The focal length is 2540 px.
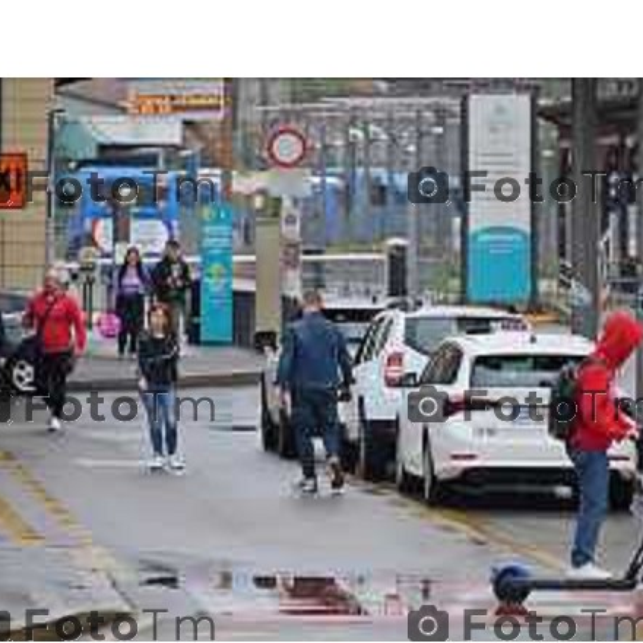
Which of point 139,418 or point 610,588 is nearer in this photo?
point 610,588

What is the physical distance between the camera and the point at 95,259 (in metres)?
45.8

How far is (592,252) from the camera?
24226 mm

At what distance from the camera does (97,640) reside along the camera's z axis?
12.8 meters

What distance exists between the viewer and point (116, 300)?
38.0 meters

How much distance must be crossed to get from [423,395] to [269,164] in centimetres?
1928

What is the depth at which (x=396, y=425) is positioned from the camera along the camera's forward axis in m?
21.7

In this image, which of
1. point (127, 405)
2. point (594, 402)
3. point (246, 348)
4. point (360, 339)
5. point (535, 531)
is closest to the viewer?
point (594, 402)

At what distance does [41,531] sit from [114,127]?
32805 mm

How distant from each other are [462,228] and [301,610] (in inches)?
636

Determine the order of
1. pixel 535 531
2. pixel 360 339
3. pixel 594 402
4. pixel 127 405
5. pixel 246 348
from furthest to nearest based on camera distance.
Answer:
pixel 246 348, pixel 127 405, pixel 360 339, pixel 535 531, pixel 594 402

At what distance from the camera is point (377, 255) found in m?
45.5

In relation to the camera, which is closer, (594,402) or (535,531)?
(594,402)

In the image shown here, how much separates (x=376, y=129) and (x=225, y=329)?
472 centimetres

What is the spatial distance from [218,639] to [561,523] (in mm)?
6432

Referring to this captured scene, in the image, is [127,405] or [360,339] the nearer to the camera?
[360,339]

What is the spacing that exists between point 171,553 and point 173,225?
29720 millimetres

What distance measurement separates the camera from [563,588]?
14.1m

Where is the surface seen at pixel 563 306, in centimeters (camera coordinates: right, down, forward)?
(358, -23, 3751)

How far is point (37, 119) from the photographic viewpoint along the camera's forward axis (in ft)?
127

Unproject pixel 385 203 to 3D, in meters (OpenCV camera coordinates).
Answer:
(1.15, -2.13, 45.94)

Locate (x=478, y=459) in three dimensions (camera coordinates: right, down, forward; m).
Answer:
(1.17, 1.03, 18.95)

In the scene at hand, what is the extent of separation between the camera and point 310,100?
1401 inches
